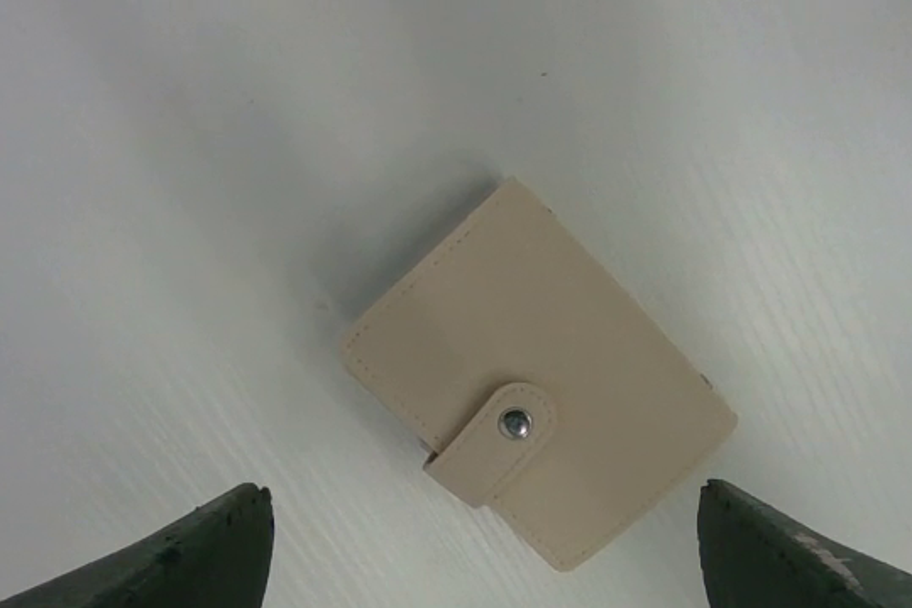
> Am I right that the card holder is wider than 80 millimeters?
Yep
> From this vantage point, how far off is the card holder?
215 millimeters
